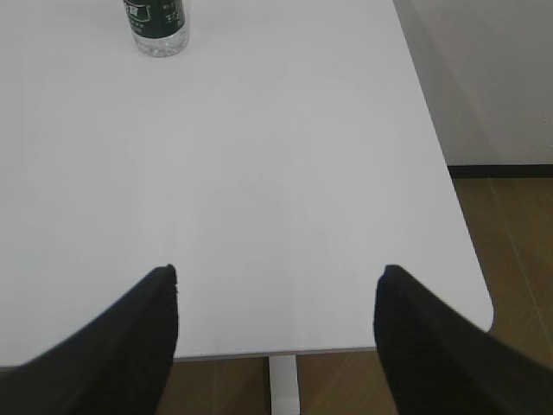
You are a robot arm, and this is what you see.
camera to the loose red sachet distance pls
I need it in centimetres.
Not found

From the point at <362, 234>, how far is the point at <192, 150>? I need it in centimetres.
17 cm

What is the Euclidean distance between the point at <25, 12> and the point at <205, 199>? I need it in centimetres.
32 cm

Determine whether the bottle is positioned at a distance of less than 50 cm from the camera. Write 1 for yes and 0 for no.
1

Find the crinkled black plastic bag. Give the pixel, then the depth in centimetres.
Not in view

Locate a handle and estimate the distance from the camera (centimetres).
Not in view

